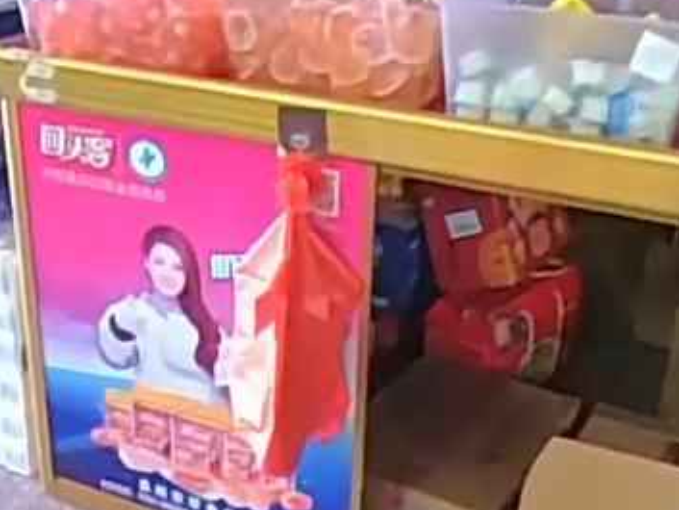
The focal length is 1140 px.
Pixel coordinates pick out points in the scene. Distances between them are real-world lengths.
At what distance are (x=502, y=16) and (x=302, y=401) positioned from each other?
0.544 m

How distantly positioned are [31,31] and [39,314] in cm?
44.2

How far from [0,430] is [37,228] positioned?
43.0 centimetres

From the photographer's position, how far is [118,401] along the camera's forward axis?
1.756 metres

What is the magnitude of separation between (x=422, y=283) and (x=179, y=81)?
0.957 metres

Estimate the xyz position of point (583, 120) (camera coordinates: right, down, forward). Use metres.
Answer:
(0.284, -0.156, 1.349)

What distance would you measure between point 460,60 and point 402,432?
1.920 ft

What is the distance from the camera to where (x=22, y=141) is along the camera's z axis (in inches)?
68.18

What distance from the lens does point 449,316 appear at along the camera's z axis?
2044mm

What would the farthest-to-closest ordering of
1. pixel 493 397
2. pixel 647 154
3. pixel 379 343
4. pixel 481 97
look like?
pixel 379 343, pixel 493 397, pixel 481 97, pixel 647 154

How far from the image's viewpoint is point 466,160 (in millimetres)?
1332

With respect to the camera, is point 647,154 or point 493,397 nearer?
point 647,154

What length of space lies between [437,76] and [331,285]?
11.85 inches

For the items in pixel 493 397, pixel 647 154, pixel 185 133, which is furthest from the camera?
pixel 493 397

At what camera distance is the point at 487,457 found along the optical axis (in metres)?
1.730

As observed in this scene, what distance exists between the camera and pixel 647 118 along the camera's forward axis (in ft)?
4.256

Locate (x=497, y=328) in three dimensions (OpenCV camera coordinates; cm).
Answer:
(29.2, 13.6, 211.6)

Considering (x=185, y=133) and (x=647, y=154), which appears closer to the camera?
(x=647, y=154)

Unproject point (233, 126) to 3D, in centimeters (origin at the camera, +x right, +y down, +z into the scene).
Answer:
(-13.8, -16.8, 148.6)

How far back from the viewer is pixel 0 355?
74.34 inches

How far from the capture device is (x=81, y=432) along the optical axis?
6.073 feet

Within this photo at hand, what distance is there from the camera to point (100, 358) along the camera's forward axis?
1751mm

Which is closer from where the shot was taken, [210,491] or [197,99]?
[197,99]
